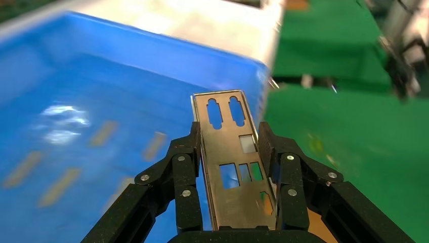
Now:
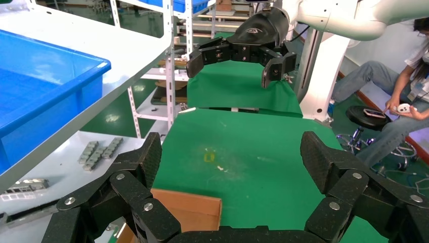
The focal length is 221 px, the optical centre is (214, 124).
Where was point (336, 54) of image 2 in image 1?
out of view
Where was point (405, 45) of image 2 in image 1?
out of view
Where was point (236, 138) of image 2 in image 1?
[340, 123]
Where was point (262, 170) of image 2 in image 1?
[379, 165]
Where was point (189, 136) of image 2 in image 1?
[288, 119]
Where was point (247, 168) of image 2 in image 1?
[361, 162]
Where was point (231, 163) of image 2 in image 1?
[342, 154]
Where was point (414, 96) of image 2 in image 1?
out of view
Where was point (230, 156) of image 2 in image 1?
[339, 146]
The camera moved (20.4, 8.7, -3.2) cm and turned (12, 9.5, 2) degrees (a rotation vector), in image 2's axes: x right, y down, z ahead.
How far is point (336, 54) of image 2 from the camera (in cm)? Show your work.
Same point in image 1: out of view, so can't triangulate
Estimated depth ≈ 159.0 cm
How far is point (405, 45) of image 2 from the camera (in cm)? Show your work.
Same point in image 1: out of view, so can't triangulate
Estimated depth ≈ 204.9 cm
